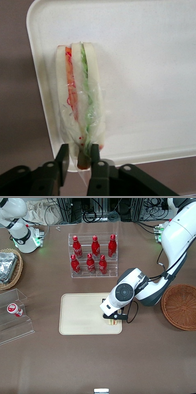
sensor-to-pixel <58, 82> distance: 17.3 cm
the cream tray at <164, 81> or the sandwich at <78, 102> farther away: The cream tray
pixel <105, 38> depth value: 21.6 cm
